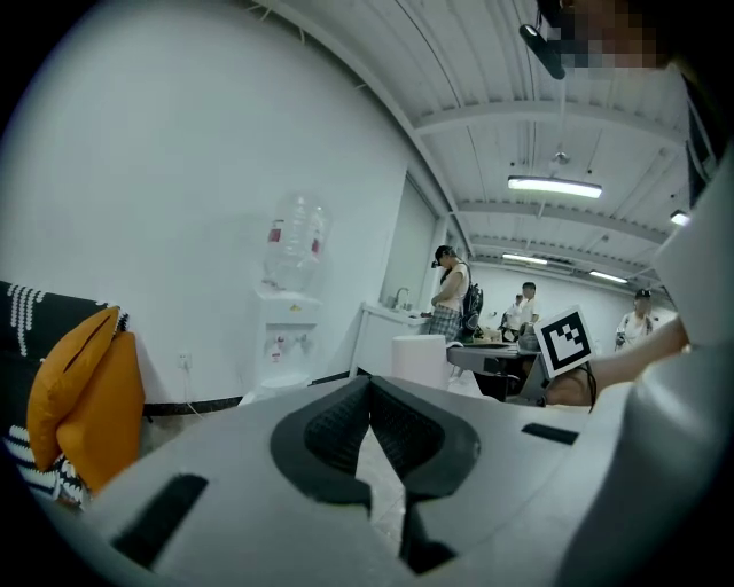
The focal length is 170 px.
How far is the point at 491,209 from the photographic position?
2.606 meters

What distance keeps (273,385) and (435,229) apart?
3482mm

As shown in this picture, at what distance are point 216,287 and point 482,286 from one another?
18.246ft

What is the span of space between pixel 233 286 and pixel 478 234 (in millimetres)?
5172

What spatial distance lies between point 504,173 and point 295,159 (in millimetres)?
2727

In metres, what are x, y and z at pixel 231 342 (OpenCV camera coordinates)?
(-0.784, 0.285, 0.824)

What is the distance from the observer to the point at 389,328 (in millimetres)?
1471

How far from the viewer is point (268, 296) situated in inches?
25.48

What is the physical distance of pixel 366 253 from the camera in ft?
5.106

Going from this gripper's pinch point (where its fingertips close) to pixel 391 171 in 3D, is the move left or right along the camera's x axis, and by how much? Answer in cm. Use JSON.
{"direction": "right", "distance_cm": 24.2}

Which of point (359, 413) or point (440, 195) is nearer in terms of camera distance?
point (359, 413)

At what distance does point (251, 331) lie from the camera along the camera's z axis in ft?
2.269

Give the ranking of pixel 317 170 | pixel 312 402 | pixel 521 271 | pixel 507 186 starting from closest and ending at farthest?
pixel 312 402 < pixel 317 170 < pixel 507 186 < pixel 521 271

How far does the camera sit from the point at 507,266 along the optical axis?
4127 millimetres

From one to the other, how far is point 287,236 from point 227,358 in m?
0.792

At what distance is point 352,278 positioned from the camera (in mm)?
1480

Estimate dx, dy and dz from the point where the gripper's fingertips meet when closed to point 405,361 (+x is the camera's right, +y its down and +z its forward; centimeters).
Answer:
(4.9, 5.1, 13.9)

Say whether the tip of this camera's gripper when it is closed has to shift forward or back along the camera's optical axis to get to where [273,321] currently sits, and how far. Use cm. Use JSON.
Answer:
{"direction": "forward", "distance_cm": 53.8}

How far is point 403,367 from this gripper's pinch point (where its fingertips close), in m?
0.159

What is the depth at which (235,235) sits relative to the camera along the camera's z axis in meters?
0.759

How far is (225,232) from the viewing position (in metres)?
0.717

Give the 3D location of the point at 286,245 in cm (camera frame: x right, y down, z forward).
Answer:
(-35.4, -20.4, 69.8)

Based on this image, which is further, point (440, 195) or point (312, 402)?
point (440, 195)

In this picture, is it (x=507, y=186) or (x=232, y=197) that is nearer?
(x=232, y=197)

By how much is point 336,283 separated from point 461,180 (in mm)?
2690

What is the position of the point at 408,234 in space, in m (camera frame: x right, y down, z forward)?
(0.590, -0.841, 2.387)

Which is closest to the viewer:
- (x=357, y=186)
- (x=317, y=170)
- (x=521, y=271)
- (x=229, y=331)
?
(x=229, y=331)
